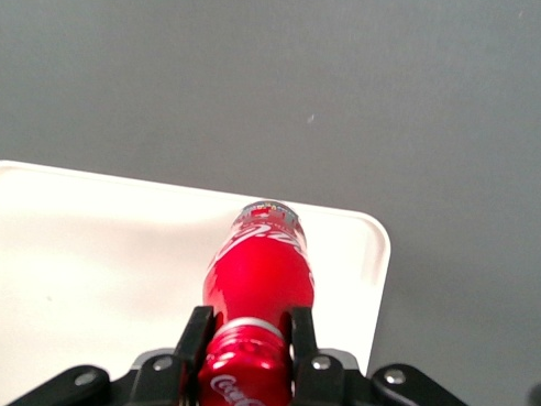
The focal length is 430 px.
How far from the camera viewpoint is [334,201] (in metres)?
0.38

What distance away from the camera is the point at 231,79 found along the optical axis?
35.8cm

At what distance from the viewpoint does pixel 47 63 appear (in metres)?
0.36

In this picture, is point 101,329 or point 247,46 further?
point 101,329

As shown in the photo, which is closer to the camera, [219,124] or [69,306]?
[219,124]

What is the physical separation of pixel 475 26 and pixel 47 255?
42.6cm

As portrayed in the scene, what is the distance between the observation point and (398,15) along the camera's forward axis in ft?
1.14

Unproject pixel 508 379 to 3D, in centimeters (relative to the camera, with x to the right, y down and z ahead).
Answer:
(22.8, 16.9, 40.9)

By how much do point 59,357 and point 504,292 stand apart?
42.1 cm

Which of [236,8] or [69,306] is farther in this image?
[69,306]

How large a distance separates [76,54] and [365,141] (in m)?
0.26

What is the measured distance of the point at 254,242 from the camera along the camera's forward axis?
186mm

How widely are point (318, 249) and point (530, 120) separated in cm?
21.7

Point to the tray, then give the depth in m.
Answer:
[81,272], 0.390 m

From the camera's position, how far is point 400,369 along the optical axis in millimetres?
105

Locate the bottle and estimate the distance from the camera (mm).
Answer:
(255, 288), 156 mm

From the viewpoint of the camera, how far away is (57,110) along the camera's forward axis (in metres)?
0.36

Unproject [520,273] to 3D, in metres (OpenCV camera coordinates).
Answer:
(0.231, 0.065, 0.389)

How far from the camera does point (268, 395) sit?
12.0 cm
